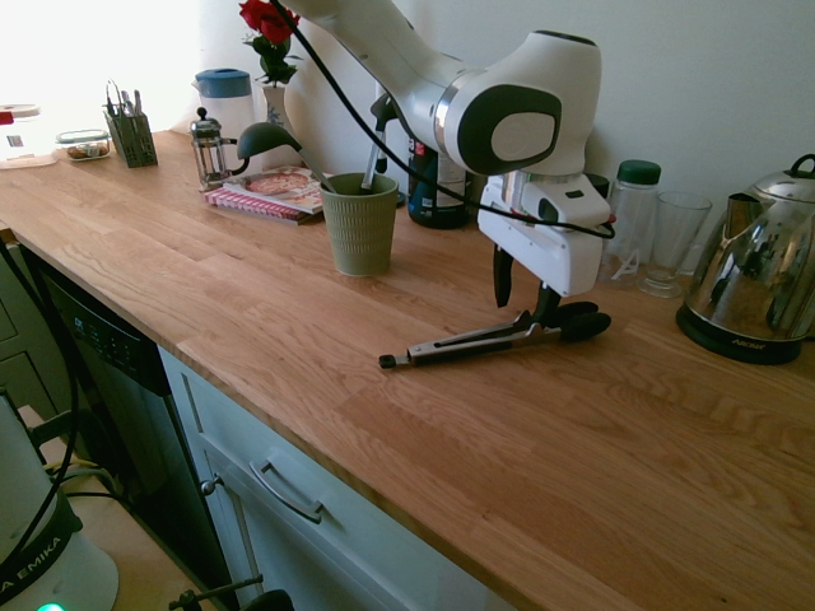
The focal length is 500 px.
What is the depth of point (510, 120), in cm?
45.4
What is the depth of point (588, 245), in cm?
52.7
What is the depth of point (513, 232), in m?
0.62
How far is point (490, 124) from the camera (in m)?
0.45
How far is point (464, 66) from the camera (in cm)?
50.5
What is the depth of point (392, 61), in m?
0.51
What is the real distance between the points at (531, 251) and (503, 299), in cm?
12.9
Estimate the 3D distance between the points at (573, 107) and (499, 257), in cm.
22.9
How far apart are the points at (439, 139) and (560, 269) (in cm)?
19.2
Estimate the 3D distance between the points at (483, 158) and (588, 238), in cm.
14.9
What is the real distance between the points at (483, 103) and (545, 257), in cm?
19.7
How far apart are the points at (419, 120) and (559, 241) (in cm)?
19.5
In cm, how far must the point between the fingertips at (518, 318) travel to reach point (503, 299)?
4.0
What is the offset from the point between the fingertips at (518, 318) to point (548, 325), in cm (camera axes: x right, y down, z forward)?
2.7, 0.7, -4.7
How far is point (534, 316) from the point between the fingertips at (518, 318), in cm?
5.6
